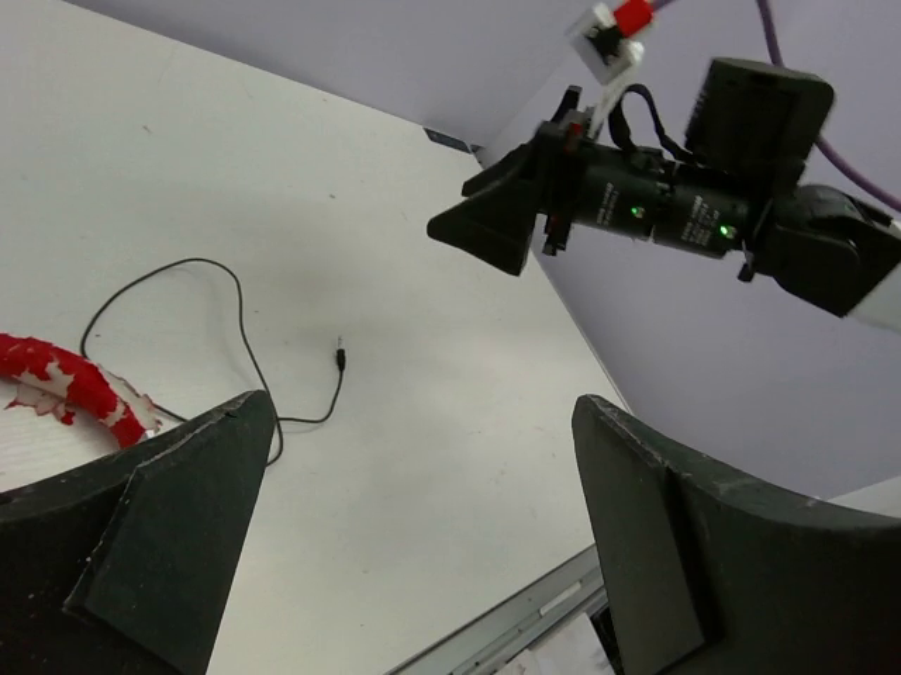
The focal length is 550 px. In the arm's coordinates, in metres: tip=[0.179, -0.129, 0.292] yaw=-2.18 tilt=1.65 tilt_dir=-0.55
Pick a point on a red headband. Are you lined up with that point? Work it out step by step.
Red headband: at (64, 384)
Going straight down, the gripper lands at: (128, 651)
Error right in the image: about -0.096 m
Error up in the image: about 0.129 m
Image right, in the arm's axes = (cos(yaw), sin(yaw)) = (cos(-2.18), sin(-2.18)) = (-0.572, -0.820)
Image up, in the arm's axes = (-sin(yaw), cos(yaw)) = (0.820, -0.572)
Move = error right * image right + error up * image up = -0.096 * (-0.572, -0.820) + 0.129 * (0.820, -0.572) = (0.161, 0.005) m
New position = tip + move = (0.179, -0.129) + (0.161, 0.005) = (0.340, -0.124) m
Length of the move = sqrt(0.161^2 + 0.005^2) = 0.161 m
Lined up (within 0.02 m)? 0.161 >= 0.02, so no
